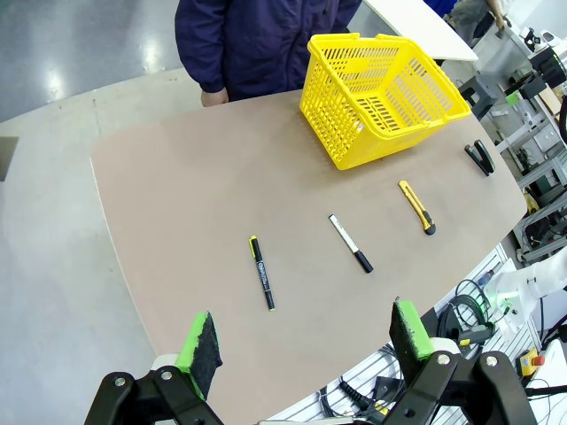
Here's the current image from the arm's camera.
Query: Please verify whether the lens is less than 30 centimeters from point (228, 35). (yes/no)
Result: No.
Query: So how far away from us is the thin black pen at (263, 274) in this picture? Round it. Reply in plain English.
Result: I'd estimate 54 centimeters.
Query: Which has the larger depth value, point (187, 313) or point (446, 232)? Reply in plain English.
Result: Point (446, 232) is the more distant one.
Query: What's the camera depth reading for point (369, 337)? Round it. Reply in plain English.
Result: Roughly 56 centimeters.
